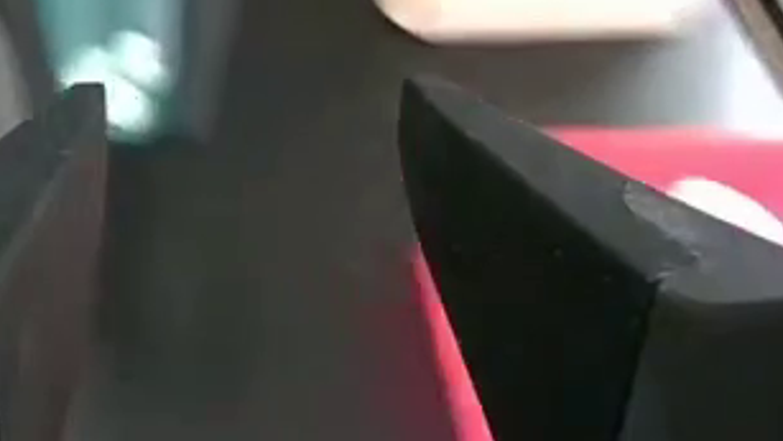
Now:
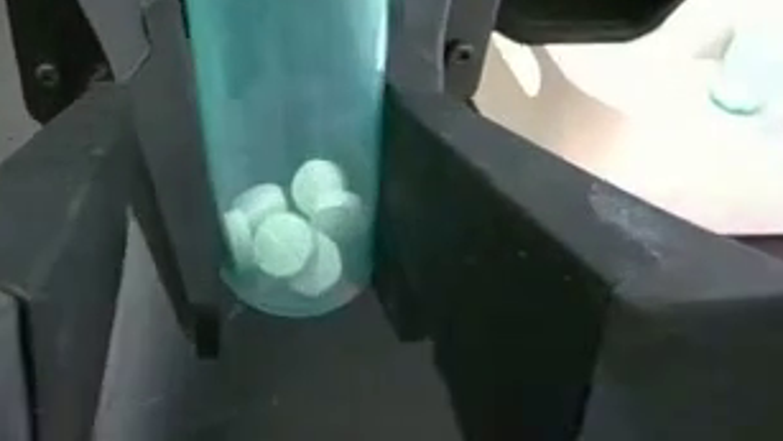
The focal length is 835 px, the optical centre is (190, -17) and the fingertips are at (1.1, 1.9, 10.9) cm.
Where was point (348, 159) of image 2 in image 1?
[157, 40]
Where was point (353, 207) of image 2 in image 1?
[165, 75]
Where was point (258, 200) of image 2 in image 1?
[86, 58]
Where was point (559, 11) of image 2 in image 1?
out of view
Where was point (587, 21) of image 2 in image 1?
out of view
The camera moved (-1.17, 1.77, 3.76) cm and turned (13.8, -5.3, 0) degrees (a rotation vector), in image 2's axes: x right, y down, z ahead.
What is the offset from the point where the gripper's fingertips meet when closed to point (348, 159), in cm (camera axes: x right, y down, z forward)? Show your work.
Same point in image 1: (157, 40)
Lens distortion: small
With the camera's turn undone = (157, 40) rotated by (-13.8, 5.3, 0) degrees = (235, 250)
Parallax in x = 235 - 348 = -113 px
Pixels from centre = 235 - 190 = 45 px
Depth = (focal length × move right - pixels from centre × move ahead) / parallax = (835 × (-1.17) - 45 × 3.76) / (-113) = (-976.95 - 169.2) / (-113) = -1146.15 / (-113) = 10.1 cm
Right of the camera = (x - centre x) × depth / focal length = (348 - 190) × 10.1 / 835 = 1.9 cm
Down from the camera = (y - centre y) × depth / focal length = (159 - (-17)) × 10.1 / 835 = 2.1 cm
From the fingertips = (right, down, depth) - fingertips = (1.9, 2.1, 10.1) - (1.1, 1.9, 10.9) = (0.8, 0.2, -0.8) cm
Is that point where the fingertips would close? yes
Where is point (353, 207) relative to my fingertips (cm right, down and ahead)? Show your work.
Same point in image 1: (165, 75)
Lens distortion: small
With the camera's turn undone = (165, 75) rotated by (-13.8, 5.3, 0) degrees = (244, 289)
Parallax in x = 244 - 353 = -109 px
Pixels from centre = 244 - 190 = 54 px
Depth = (focal length × move right - pixels from centre × move ahead) / parallax = (835 × (-1.17) - 54 × 3.76) / (-109) = (-976.95 - 203.04) / (-109) = -1179.99 / (-109) = 10.8 cm
Right of the camera = (x - centre x) × depth / focal length = (353 - 190) × 10.8 / 835 = 2.1 cm
Down from the camera = (y - centre y) × depth / focal length = (207 - (-17)) × 10.8 / 835 = 2.9 cm
From the fingertips = (right, down, depth) - fingertips = (2.1, 2.9, 10.8) - (1.1, 1.9, 10.9) = (1.0, 1.0, -0.1) cm
Is that point where the fingertips would close? yes
